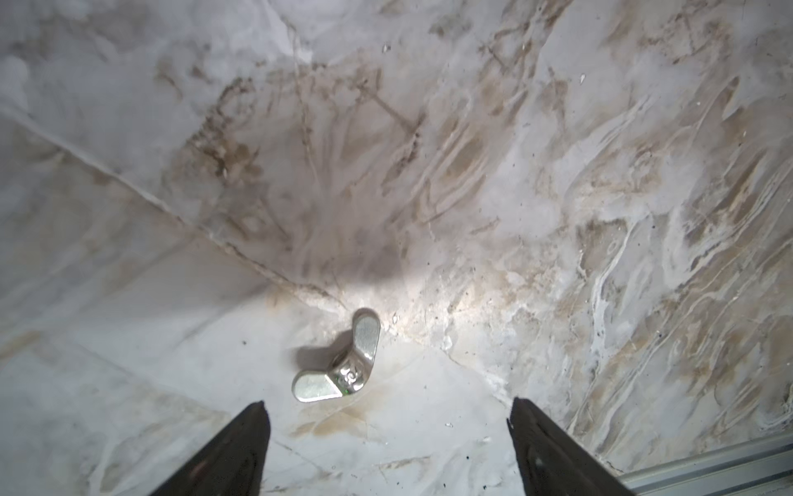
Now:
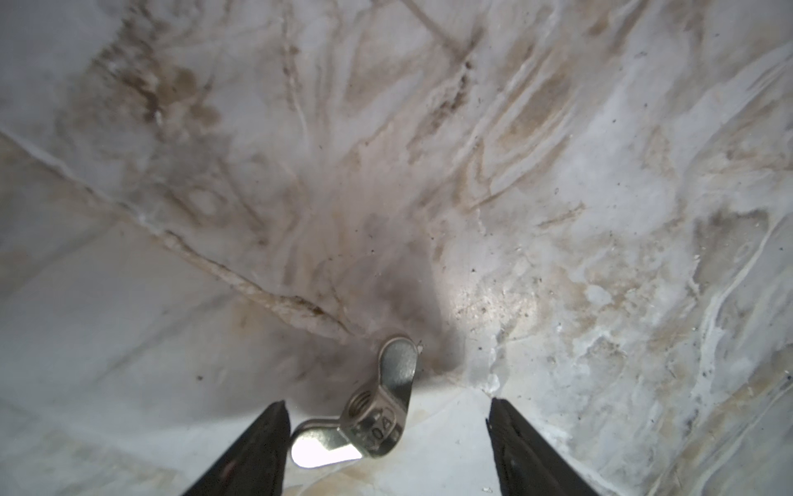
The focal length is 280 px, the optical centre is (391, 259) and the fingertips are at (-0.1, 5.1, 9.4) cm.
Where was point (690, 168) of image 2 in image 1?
[568, 193]
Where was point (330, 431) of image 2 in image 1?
[320, 377]
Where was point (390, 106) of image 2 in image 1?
[369, 161]
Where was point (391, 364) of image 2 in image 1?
[361, 333]
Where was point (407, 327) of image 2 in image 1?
[385, 303]
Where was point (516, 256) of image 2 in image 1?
[456, 253]
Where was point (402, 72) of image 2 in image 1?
[376, 141]
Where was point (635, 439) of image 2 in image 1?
[555, 384]
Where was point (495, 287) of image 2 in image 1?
[444, 275]
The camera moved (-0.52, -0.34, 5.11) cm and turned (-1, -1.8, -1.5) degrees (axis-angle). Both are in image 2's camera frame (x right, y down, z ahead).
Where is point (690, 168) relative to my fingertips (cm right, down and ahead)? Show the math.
In image 1: (568, 193)
Lens distortion: small
Without the rotation = (568, 193) rotated by (1, 1.8, 1.5) degrees = (583, 191)
Shift in x = 583 - 690 = -107 px
Pixels from centre = 583 - 391 = 192 px
Depth = (focal length * move right - pixels from centre * move ahead) / shift = (280 * (-0.52) - 192 * 5.11) / (-107) = (-145.6 - 981.12) / (-107) = -1126.72 / (-107) = 10.5 cm
Right of the camera ≈ 11.3 cm
Down from the camera ≈ -3.3 cm
From the fingertips = (right, down, depth) - fingertips = (11.3, -3.3, 10.5) - (-0.1, 5.1, 9.4) = (11.4, -8.4, 1.1) cm
Between the fingers? no
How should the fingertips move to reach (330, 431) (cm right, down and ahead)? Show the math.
In image 1: (320, 377)
Lens distortion: small
Without the rotation = (320, 377) rotated by (1, 1.8, 1.5) degrees = (327, 369)
Shift in y = 369 - 431 = -62 px
Pixels from centre = 369 - 259 = 110 px
Depth = (focal length * move down - pixels from centre * move ahead) / shift = (280 * (-0.34) - 110 * 5.11) / (-62) = (-95.2 - 562.1) / (-62) = -657.3 / (-62) = 10.6 cm
Right of the camera ≈ -2.3 cm
Down from the camera ≈ 6.1 cm
From the fingertips = (right, down, depth) - fingertips = (-2.3, 6.1, 10.6) - (-0.1, 5.1, 9.4) = (-2.2, 1.0, 1.2) cm
Between the fingers? maybe
